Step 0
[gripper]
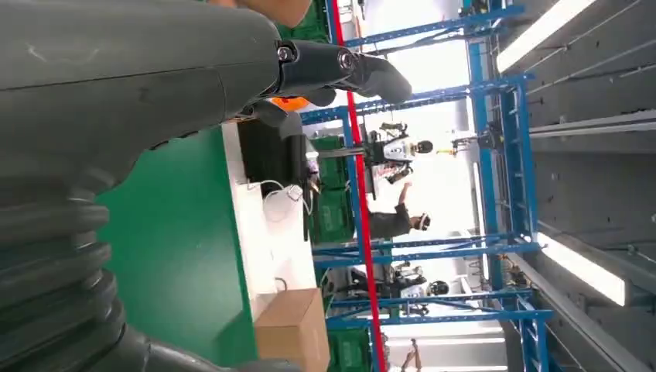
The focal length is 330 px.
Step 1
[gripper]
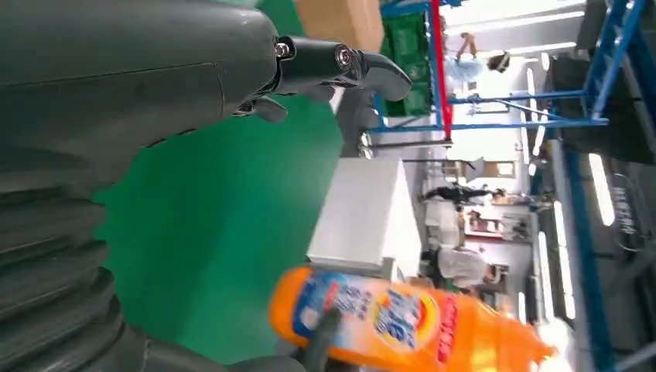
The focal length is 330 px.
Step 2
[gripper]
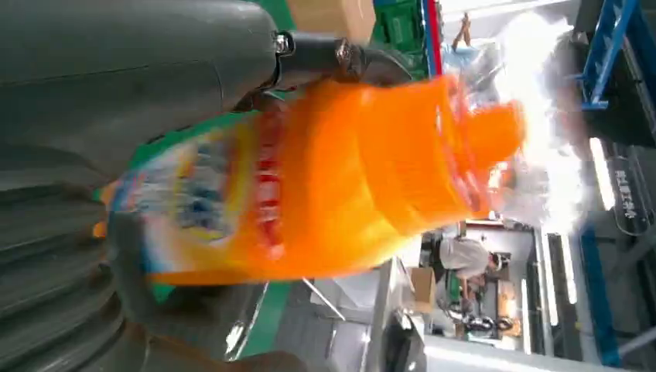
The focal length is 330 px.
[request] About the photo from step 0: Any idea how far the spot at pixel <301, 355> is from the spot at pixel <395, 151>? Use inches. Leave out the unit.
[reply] 141.2
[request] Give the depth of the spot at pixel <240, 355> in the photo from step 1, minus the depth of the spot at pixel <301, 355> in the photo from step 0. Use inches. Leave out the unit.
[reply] -10.3
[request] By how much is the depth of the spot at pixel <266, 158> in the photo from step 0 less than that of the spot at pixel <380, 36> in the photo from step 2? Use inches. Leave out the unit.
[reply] 69.5
